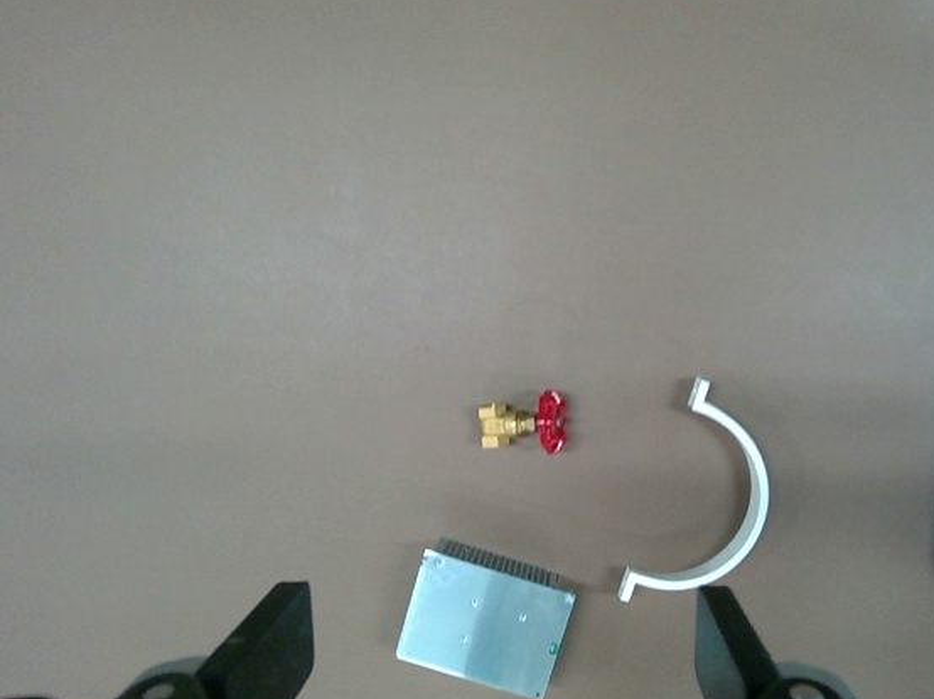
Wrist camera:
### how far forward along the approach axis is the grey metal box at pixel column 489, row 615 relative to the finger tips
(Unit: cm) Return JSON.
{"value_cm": 36.2}

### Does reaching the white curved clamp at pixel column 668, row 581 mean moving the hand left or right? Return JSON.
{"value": "right"}

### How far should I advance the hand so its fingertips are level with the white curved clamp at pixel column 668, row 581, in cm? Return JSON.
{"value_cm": 37.2}

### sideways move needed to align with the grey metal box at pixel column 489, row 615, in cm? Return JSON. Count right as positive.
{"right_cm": -3.6}

